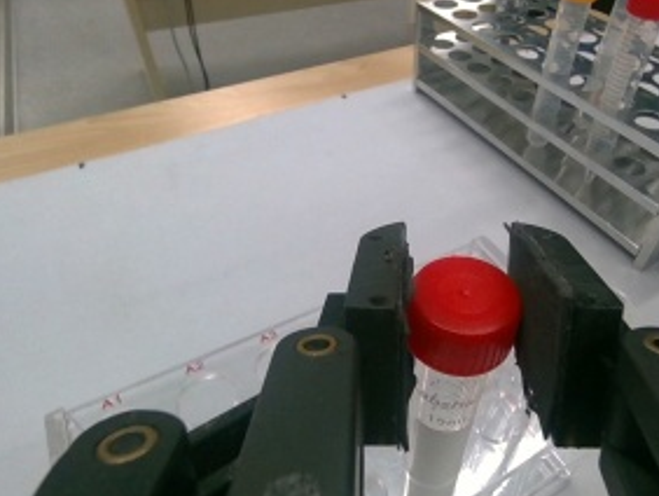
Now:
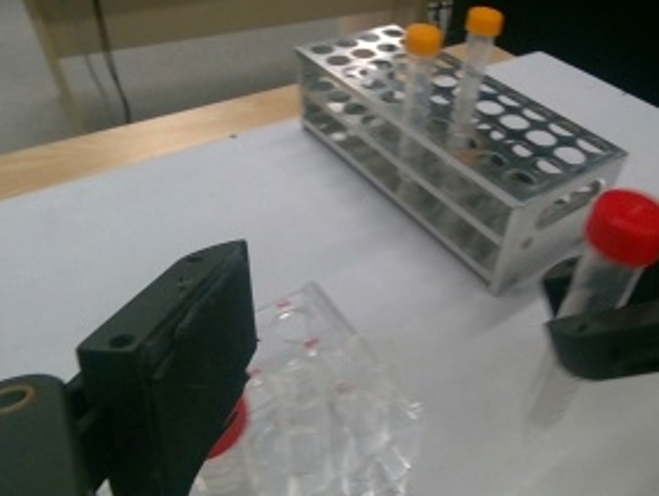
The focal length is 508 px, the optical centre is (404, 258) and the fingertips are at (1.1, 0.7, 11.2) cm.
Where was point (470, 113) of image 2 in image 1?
[617, 70]
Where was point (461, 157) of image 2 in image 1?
[617, 116]
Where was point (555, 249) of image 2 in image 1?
out of view
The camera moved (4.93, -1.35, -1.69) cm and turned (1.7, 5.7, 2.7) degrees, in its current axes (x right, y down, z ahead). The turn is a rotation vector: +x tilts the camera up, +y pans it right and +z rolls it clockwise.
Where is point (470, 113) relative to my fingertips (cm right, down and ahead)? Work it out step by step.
Same point in image 1: (617, 70)
Lens distortion: small
Corrected for the turn = (617, 70) rotated by (-1.7, -5.7, -2.7) degrees = (550, 85)
Parallax in x = 550 - 470 = 80 px
Pixels from centre = 550 - 404 = 146 px
Depth = (focal length * move right - pixels from centre * move ahead) / parallax = (508 * 4.93 - 146 * (-1.69)) / 80 = (2504.44 - (-246.74)) / 80 = 2751.18 / 80 = 34.4 cm
Right of the camera = (x - centre x) * depth / focal length = (470 - 404) * 34.4 / 508 = 4.5 cm
Down from the camera = (y - centre y) * depth / focal length = (113 - 258) * 34.4 / 508 = -9.8 cm
Offset = (right, down, depth) - fingertips = (4.5, -9.8, 34.4) - (1.1, 0.7, 11.2) = (3.4, -10.5, 23.2) cm
Between the fingers? no
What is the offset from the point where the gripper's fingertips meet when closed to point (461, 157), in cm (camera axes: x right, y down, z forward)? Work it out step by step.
Same point in image 1: (617, 116)
Lens distortion: small
Corrected for the turn = (617, 116) rotated by (-1.7, -5.7, -2.7) degrees = (552, 128)
Parallax in x = 552 - 461 = 91 px
Pixels from centre = 552 - 404 = 148 px
Depth = (focal length * move right - pixels from centre * move ahead) / parallax = (508 * 4.93 - 148 * (-1.69)) / 91 = (2504.44 - (-250.12)) / 91 = 2754.56 / 91 = 30.3 cm
Right of the camera = (x - centre x) * depth / focal length = (461 - 404) * 30.3 / 508 = 3.4 cm
Down from the camera = (y - centre y) * depth / focal length = (157 - 258) * 30.3 / 508 = -6.0 cm
Offset = (right, down, depth) - fingertips = (3.4, -6.0, 30.3) - (1.1, 0.7, 11.2) = (2.3, -6.7, 19.1) cm
Between the fingers? no
